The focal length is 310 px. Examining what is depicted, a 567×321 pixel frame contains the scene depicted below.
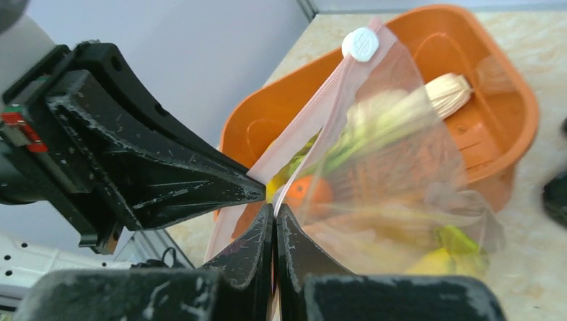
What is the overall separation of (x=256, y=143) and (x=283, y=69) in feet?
1.148

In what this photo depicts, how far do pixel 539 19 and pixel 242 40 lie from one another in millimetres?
622

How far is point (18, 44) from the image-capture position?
13.6 centimetres

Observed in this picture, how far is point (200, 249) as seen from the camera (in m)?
0.651

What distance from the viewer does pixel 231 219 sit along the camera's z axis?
214 millimetres

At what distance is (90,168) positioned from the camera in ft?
0.493

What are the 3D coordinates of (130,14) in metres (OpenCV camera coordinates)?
(-0.317, -0.302, 0.648)

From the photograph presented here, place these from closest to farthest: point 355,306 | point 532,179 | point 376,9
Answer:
point 355,306 < point 532,179 < point 376,9

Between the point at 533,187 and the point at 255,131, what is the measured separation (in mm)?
408

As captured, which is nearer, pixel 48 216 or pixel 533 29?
pixel 533 29

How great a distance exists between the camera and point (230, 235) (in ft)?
0.716

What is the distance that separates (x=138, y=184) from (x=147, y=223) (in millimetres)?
27

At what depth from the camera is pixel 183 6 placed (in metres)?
0.710

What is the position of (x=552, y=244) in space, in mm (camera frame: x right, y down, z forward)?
(308, 96, 349)

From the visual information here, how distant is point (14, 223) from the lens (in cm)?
63.2

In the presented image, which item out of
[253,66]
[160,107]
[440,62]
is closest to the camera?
[160,107]

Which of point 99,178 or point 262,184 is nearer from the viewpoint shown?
point 99,178

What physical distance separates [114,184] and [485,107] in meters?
0.442

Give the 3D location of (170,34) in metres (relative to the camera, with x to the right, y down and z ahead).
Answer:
(-0.256, -0.285, 0.710)

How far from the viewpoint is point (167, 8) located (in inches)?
27.12

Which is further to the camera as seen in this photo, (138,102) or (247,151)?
(247,151)

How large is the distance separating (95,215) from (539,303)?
432 millimetres

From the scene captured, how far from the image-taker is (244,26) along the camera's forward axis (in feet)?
2.687
